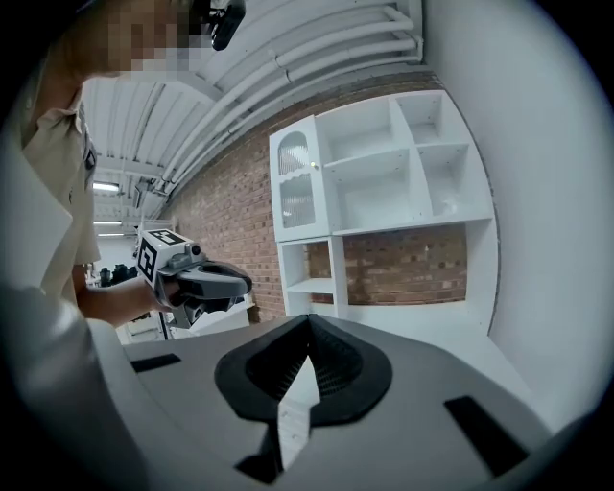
Prompt: Does the point at 353,112 sit beyond the 100 centimeters mark from the camera?
Response: no

Prompt: Which is farther from the spot the photo was taken from, the point at 414,326 or the point at 355,245?
Response: the point at 355,245

Prompt: Compared with the point at 220,221, is the point at 334,186 closer to the camera?
Response: yes

